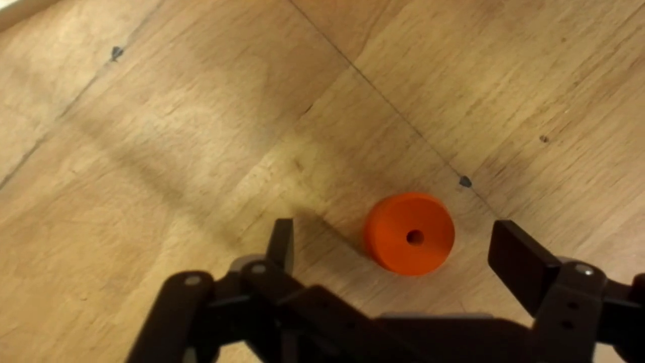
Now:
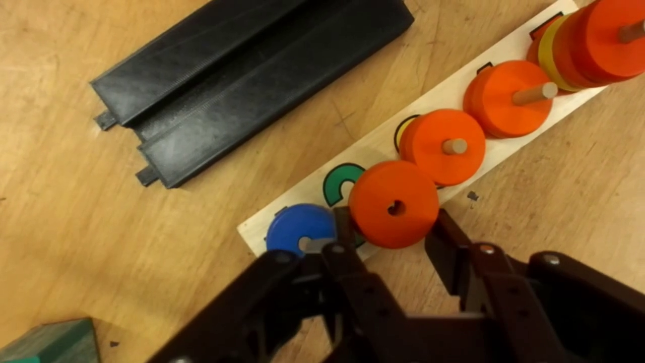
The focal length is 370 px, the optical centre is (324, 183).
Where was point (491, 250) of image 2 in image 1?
on the gripper
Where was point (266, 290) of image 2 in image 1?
on the gripper
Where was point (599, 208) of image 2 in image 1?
out of view
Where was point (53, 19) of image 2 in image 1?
out of view
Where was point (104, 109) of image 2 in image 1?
out of view
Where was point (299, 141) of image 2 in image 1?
out of view
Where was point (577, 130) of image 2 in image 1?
out of view
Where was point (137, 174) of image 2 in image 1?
out of view
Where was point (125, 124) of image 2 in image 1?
out of view
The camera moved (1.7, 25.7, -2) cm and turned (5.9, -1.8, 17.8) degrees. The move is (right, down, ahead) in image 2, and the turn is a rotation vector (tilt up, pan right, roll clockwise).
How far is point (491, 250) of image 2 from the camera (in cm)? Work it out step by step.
In image 1: it moves with the camera, so can't triangulate
Estimated depth ≈ 12.6 cm
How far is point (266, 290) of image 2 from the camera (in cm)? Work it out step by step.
In image 1: it moves with the camera, so can't triangulate
Estimated depth ≈ 10.3 cm
